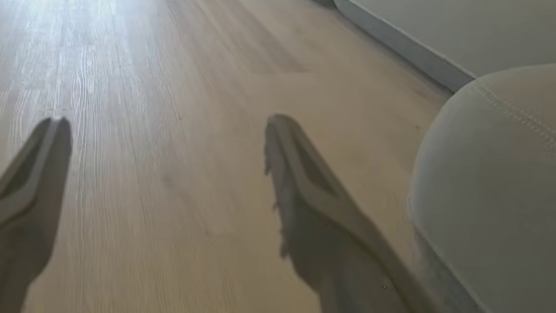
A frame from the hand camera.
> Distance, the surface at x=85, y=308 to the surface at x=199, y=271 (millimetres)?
About 175mm.
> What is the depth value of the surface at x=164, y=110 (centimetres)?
About 116.8cm.
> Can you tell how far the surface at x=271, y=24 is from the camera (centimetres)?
About 172.9cm.
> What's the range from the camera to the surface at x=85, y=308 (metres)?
About 0.705m.
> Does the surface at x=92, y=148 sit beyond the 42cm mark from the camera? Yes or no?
Yes.
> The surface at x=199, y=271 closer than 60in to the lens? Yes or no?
Yes.
